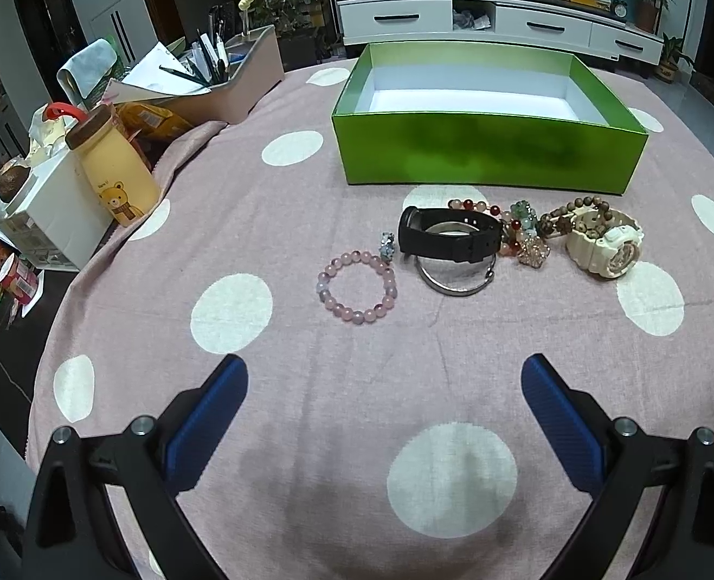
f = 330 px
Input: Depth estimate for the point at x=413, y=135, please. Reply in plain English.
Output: The point at x=413, y=135 sits about 0.240m away.
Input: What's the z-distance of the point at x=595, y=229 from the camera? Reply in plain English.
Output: Approximately 0.225m.
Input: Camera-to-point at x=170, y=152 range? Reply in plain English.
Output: It's 0.375m away.
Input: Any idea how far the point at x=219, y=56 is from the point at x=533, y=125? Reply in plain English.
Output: I get 0.436m.
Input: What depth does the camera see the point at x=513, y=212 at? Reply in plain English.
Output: I'd say 0.237m.
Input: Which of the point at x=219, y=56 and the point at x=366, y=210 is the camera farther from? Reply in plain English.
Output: Looks like the point at x=219, y=56.
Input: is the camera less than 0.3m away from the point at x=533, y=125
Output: yes
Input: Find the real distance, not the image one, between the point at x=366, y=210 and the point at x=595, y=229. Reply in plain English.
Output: I'd say 0.200m.
